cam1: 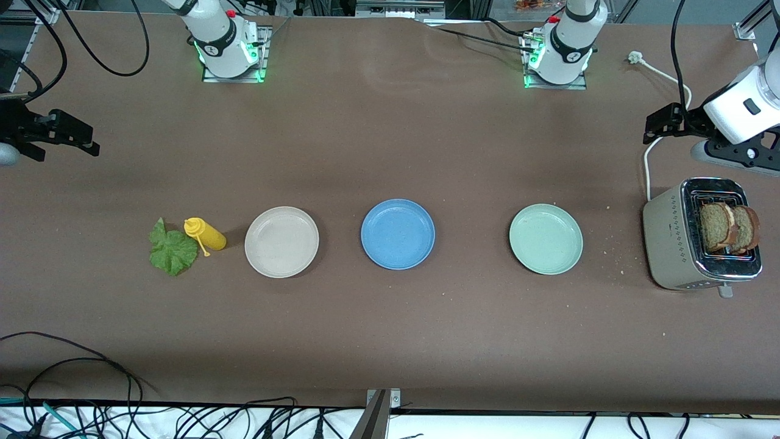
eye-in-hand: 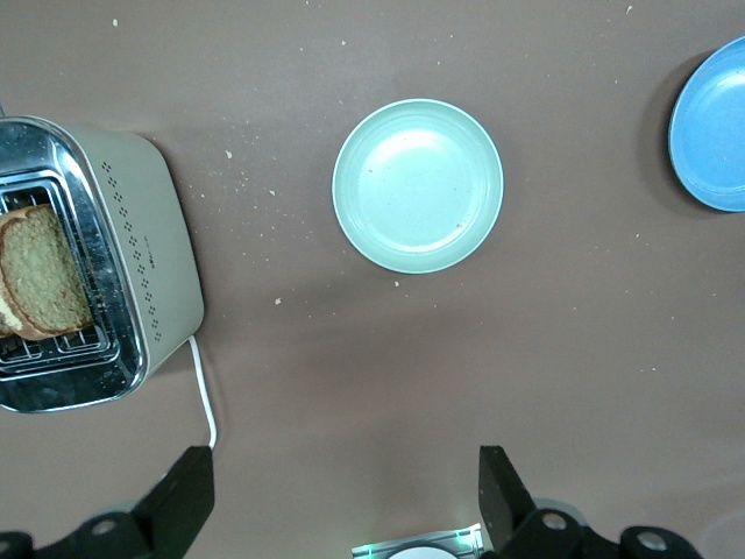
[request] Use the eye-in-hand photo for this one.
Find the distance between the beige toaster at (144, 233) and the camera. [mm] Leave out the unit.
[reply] 430
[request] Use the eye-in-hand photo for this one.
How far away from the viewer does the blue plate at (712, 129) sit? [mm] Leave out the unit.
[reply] 533
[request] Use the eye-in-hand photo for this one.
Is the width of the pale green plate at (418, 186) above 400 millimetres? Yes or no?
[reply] No.
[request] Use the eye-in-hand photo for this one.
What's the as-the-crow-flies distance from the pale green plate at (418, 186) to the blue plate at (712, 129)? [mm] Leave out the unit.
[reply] 357
